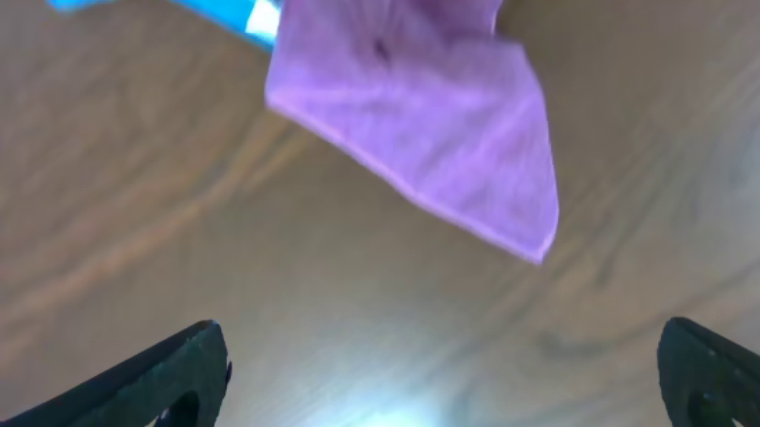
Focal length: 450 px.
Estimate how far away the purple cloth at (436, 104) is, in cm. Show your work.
True span ≈ 16.9 cm
Endpoints: (268, 104), (544, 104)
Apparent span = 544 - 268 = 276 px
Distance from the camera = focal length * true span / apparent span = 450 * 16.9 / 276 = 27.6 cm
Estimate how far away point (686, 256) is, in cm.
28.2
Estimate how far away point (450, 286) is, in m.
0.278
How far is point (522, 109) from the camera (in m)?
0.262
